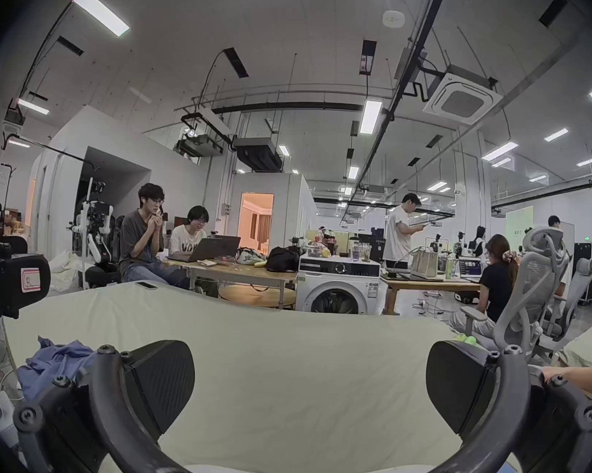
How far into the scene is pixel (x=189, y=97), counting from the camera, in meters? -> It's about 5.237 m away.
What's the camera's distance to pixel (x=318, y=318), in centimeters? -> It's 104.2 cm away.
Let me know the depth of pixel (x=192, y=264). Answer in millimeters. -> Somewhere near 1318 mm.
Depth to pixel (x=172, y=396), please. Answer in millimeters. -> The depth is 66 mm.
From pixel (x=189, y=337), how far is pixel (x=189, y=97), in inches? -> It comes to 290.4 in.
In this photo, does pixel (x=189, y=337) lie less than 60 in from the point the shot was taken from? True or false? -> True
